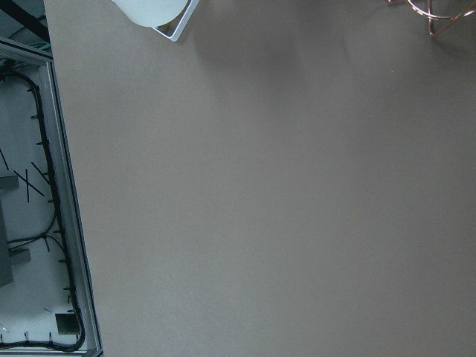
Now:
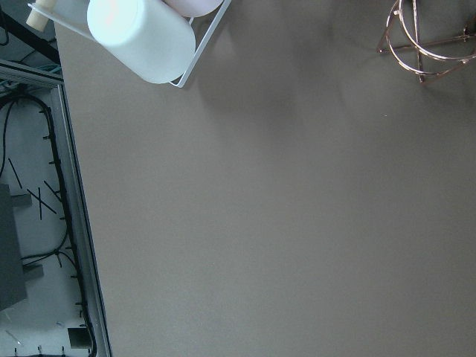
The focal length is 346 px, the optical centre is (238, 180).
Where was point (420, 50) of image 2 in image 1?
out of view
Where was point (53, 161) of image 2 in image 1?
[41, 142]
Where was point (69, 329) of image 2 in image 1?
[57, 315]
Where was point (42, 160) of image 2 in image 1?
[30, 141]
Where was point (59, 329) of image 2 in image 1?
[47, 314]
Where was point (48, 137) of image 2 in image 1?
[36, 116]
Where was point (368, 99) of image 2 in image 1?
[374, 53]
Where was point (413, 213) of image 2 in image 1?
[419, 175]
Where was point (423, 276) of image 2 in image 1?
[428, 241]
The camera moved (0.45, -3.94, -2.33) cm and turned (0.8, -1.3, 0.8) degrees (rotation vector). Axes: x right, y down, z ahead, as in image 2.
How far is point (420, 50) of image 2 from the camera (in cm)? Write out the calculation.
Match in image 1: out of view, so can't triangulate
Estimated depth ≈ 26.7 cm
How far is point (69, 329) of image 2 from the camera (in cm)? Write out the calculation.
Match in image 1: (57, 315)
Lens distortion: small
Corrected for the turn = (57, 315) rotated by (-0.8, 1.3, -0.8) degrees = (68, 321)
Disparity in y = 321 - 329 = -8 px, too small to triangulate
Estimated depth ≈ 131.6 cm
